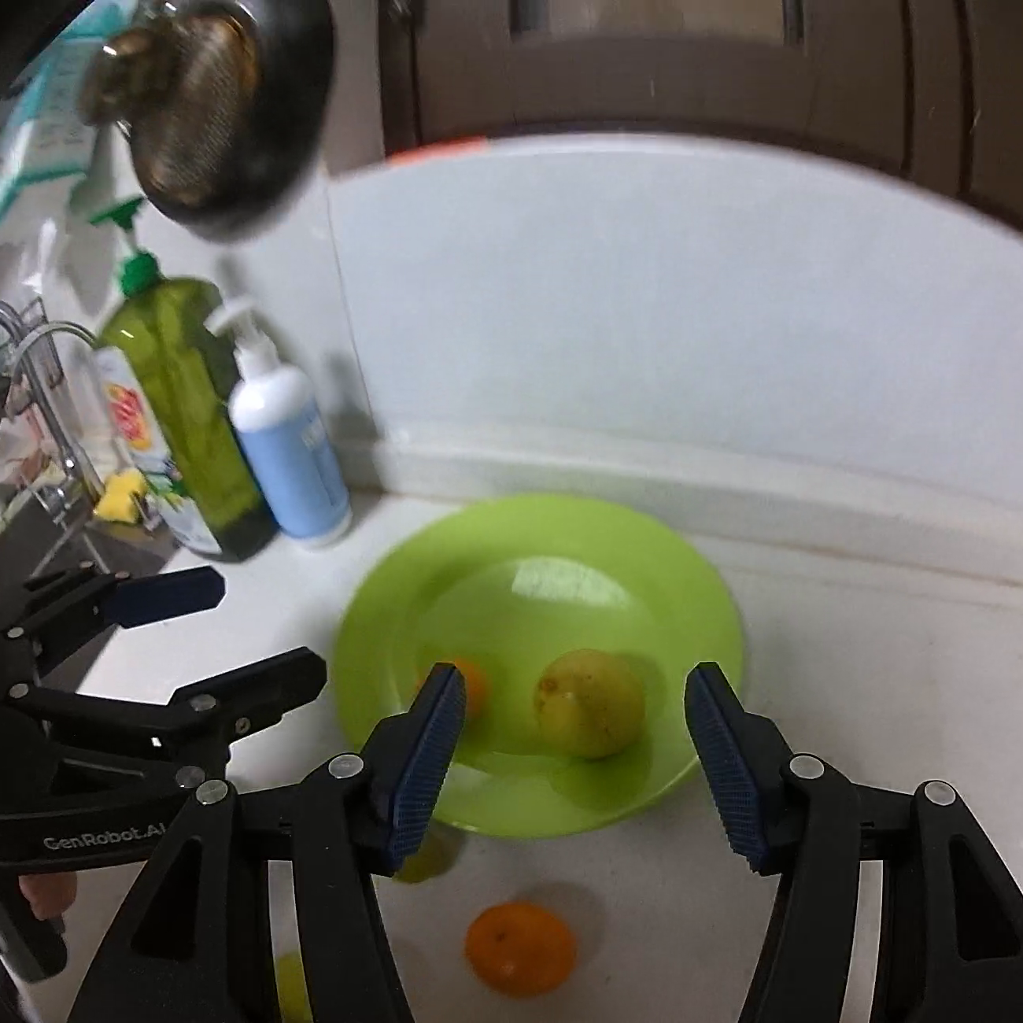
* **distant one of the green plate near (553, 533), the yellow-green fruit near (591, 701):** the green plate
* **the white-and-blue pump bottle near (289, 458) depth value:** 270 millimetres
* **camera depth of the green dish-soap bottle near (183, 408):** 232 millimetres
* **the yellow-green fruit near (591, 701) width:** 47 millimetres
